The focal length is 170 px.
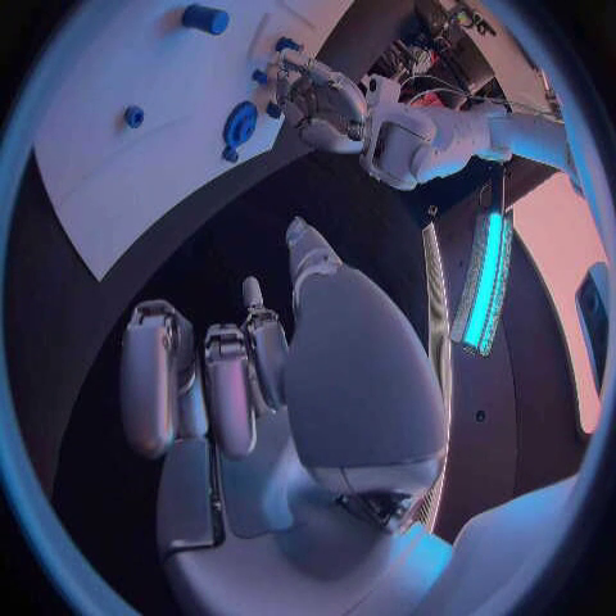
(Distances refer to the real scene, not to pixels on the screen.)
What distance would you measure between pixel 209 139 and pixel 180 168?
5.1 cm

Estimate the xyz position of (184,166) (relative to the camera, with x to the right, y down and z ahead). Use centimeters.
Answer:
(-15.3, -14.7, 16.4)

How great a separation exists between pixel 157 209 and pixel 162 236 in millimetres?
66

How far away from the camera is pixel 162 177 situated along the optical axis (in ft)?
0.47

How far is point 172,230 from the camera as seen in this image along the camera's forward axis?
237mm

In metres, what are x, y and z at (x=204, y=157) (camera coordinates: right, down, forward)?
(-0.139, -0.171, 0.187)

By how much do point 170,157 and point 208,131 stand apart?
0.06 m

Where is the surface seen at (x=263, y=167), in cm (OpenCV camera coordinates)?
(-10.4, -30.2, 40.1)

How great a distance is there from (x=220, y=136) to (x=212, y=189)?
0.11 metres

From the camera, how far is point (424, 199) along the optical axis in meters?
2.08

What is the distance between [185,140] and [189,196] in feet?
0.35

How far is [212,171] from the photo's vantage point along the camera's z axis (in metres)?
0.23

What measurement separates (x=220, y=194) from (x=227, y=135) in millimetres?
142

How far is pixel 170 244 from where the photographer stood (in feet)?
0.82

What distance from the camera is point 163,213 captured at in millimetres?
182

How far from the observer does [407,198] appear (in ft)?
7.02

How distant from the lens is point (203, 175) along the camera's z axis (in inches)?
8.38

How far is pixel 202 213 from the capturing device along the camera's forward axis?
294mm
